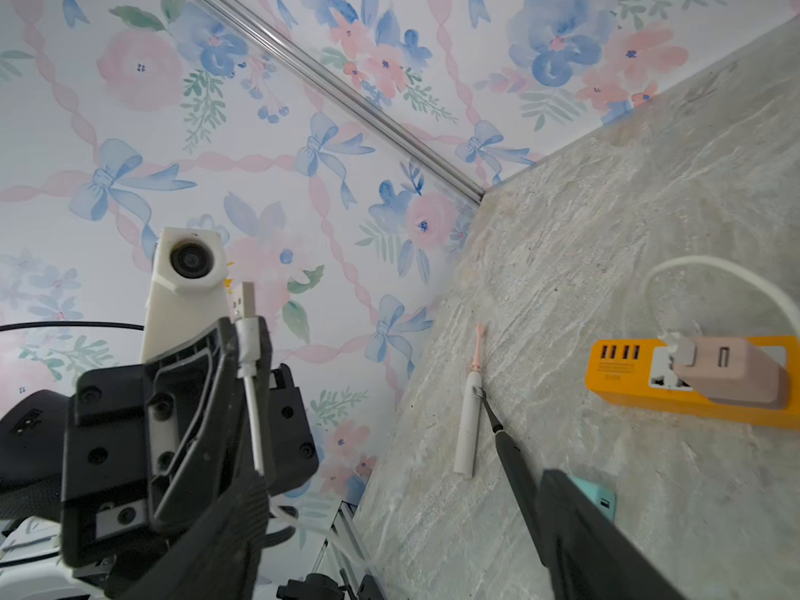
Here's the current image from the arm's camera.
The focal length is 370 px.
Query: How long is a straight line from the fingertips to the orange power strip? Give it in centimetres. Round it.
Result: 30 cm.
